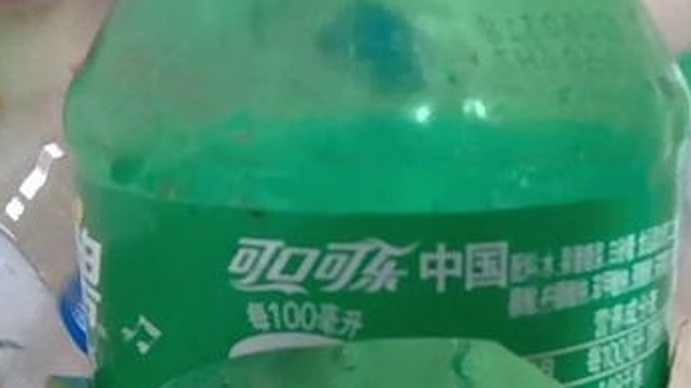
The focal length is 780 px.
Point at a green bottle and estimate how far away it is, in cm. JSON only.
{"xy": [381, 105], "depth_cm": 5.9}
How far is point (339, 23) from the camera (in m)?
0.060
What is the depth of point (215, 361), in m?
0.060
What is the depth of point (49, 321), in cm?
22.0
